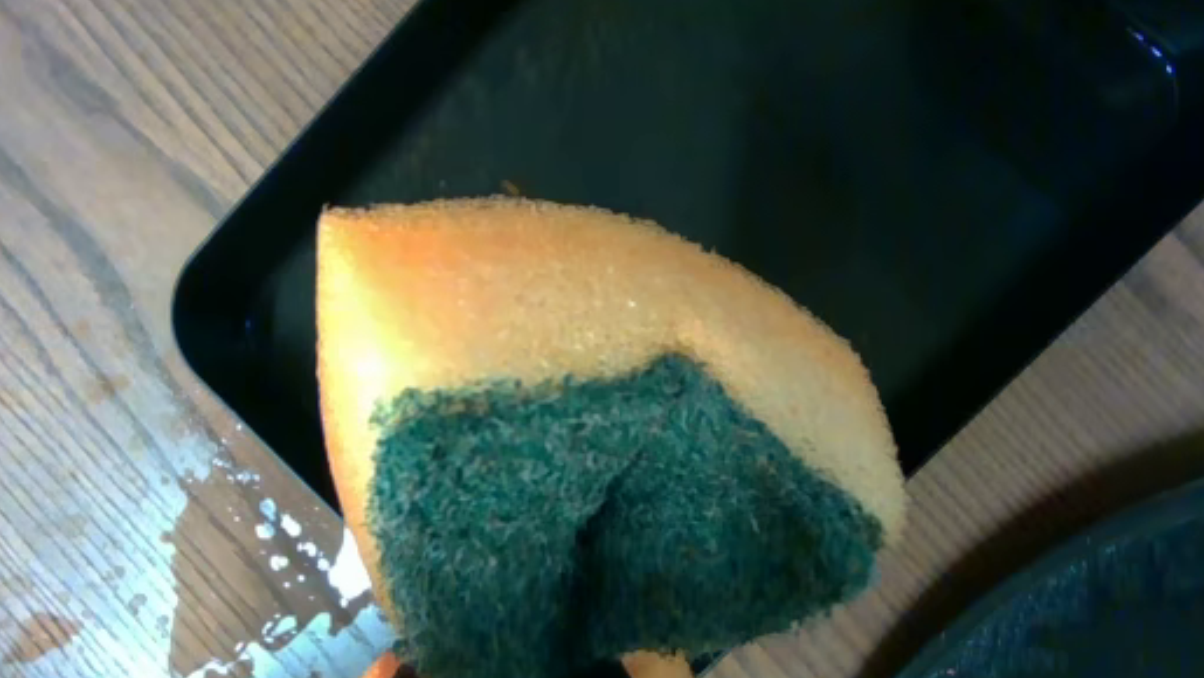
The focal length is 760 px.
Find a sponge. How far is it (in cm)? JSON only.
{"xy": [609, 438], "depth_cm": 6.3}
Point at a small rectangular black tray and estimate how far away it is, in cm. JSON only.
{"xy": [924, 115], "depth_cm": 23.2}
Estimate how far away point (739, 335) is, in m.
0.068
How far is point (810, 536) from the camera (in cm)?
6.7
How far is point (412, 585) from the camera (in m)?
0.062
